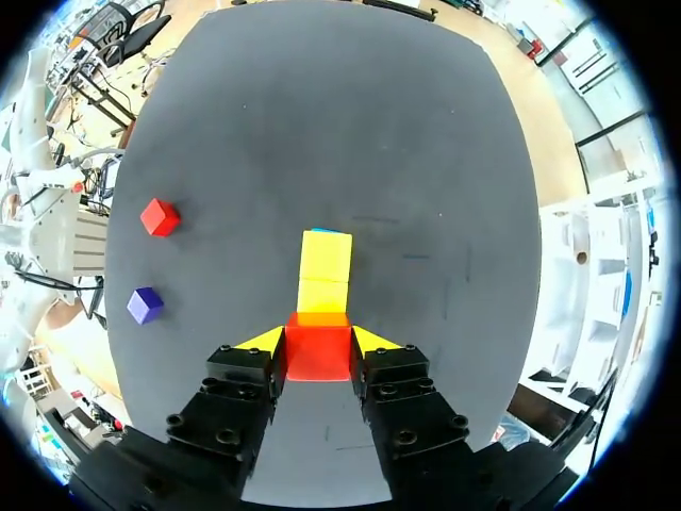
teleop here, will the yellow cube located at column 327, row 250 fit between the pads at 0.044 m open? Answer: Yep
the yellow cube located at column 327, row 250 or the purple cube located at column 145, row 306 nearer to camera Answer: The yellow cube
